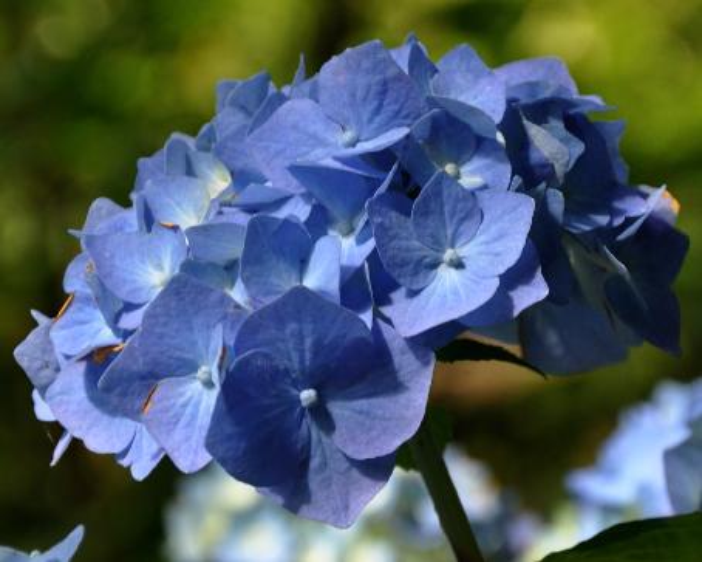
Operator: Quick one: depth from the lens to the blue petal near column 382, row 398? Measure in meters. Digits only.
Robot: 0.463
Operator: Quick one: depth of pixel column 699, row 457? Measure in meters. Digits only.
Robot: 0.635
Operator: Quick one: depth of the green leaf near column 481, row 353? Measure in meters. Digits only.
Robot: 0.500
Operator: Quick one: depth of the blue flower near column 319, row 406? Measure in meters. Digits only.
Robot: 0.466
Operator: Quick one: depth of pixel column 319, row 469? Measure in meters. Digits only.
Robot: 0.466
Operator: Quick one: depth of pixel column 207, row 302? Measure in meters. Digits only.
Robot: 0.460
